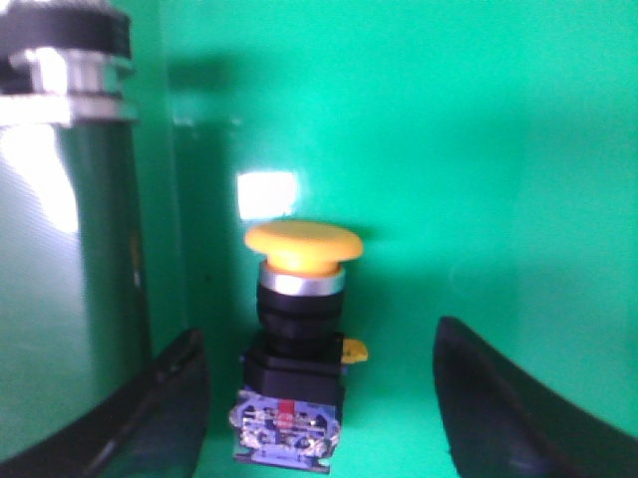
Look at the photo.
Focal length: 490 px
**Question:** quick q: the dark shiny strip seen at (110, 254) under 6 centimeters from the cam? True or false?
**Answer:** false

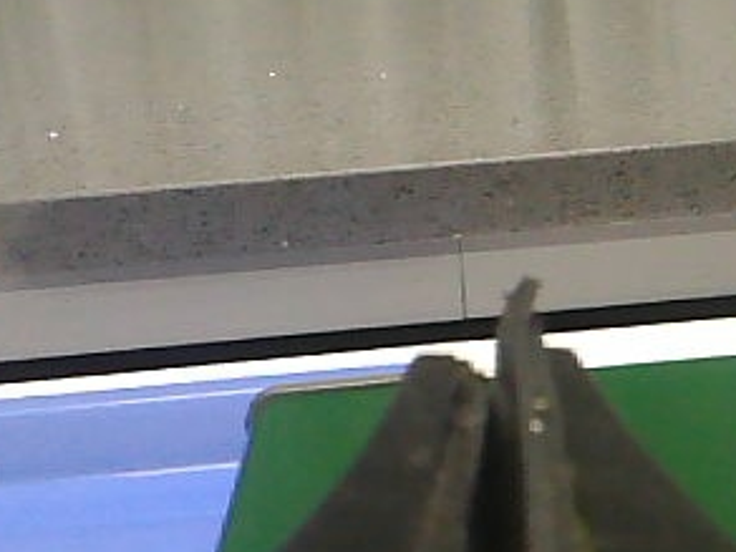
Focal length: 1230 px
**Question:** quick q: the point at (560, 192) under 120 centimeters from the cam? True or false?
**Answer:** true

